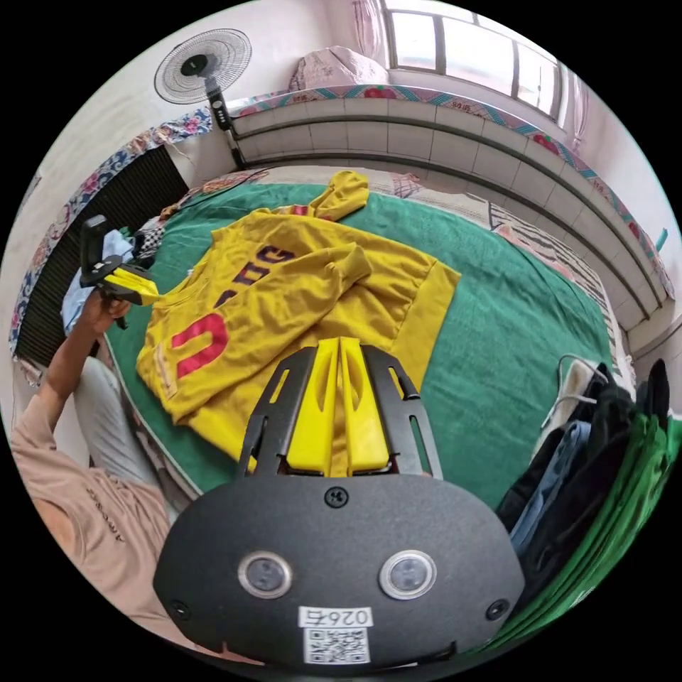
Along the optical axis, the surface at (204,186) lies beyond the surface at (422,211) by 33.9 centimeters.
Along the optical axis, the surface at (198,204) lies beyond the surface at (225,464) by 48.4 centimeters.
Along the optical axis, the surface at (317,231) lies beyond the surface at (455,402) by 14.7 centimeters.
In this image, the depth of the surface at (373,253) is roughly 44.1 centimeters.
Measured in 3D, the distance from the surface at (198,204) to the surface at (455,402) is 144.8 centimeters.
The distance of the surface at (204,186) from the surface at (373,253) is about 132.1 centimeters.
